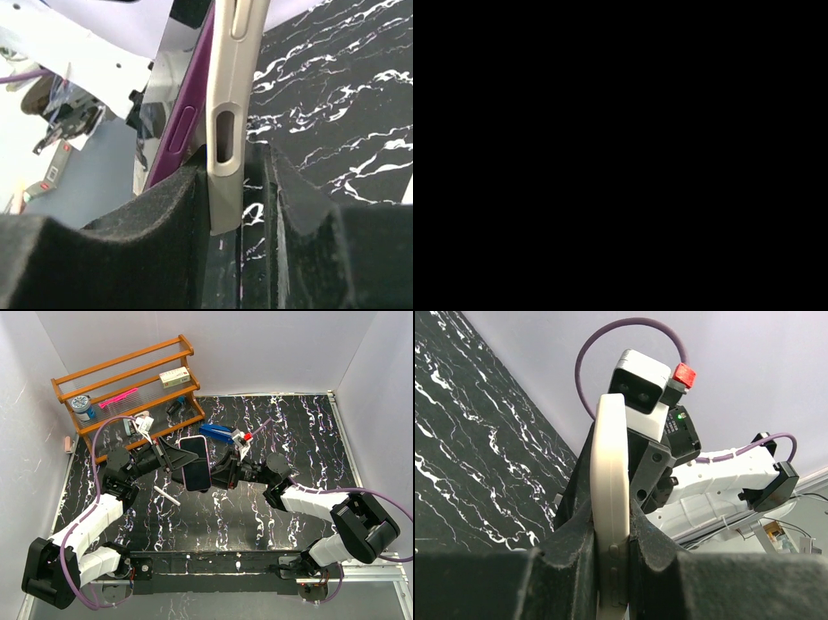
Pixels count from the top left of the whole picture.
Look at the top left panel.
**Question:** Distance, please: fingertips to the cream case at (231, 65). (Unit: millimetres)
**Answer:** Around 61 millimetres

